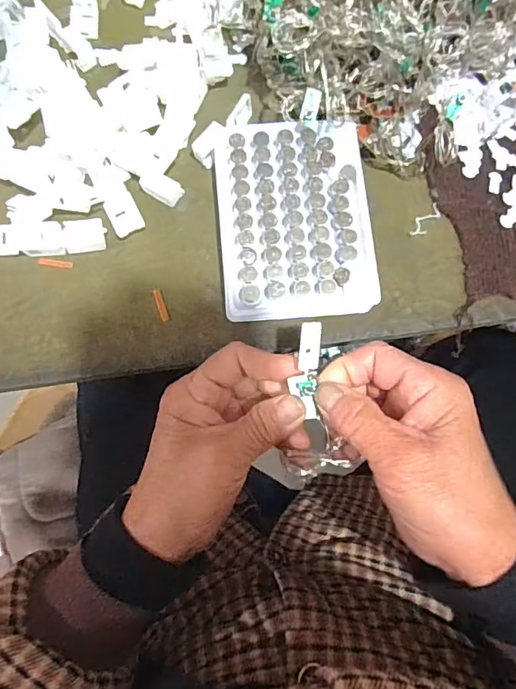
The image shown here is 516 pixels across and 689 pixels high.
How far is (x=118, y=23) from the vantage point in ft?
1.16

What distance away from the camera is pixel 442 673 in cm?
25.7

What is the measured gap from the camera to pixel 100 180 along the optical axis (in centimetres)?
32.1

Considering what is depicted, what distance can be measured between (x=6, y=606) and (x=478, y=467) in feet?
0.81

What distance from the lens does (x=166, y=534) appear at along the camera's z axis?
0.24m

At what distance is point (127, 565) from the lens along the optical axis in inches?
9.96

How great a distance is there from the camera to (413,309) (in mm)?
316

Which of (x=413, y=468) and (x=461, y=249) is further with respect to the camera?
(x=461, y=249)

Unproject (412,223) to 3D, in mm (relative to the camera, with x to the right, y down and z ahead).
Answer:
(107, -84, 329)

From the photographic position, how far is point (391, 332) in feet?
1.03

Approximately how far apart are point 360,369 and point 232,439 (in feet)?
0.26

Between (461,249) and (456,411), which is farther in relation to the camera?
(461,249)

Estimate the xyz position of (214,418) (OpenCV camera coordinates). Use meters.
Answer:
(-0.024, 0.041, 0.263)

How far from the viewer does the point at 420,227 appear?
32.5 centimetres

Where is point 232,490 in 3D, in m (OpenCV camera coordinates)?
(-0.013, 0.074, 0.242)

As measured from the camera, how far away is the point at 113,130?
1.054 ft

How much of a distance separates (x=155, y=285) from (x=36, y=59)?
7.04 inches

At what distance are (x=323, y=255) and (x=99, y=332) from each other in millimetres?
151

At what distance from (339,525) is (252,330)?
0.606ft

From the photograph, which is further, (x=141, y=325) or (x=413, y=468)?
(x=141, y=325)

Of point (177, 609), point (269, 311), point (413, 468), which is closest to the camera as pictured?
point (413, 468)

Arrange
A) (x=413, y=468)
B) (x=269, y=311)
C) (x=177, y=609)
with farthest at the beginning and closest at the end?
1. (x=177, y=609)
2. (x=269, y=311)
3. (x=413, y=468)

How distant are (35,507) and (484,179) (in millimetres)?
738
